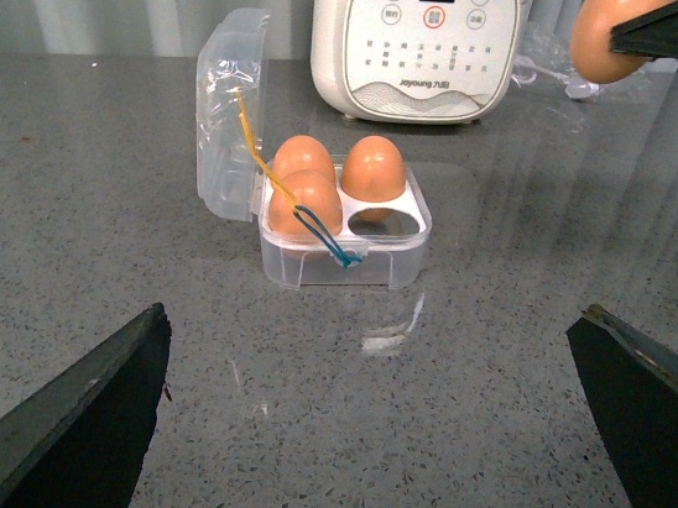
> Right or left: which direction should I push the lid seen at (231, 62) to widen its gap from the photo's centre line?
Left
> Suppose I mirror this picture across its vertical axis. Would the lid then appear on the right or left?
Right
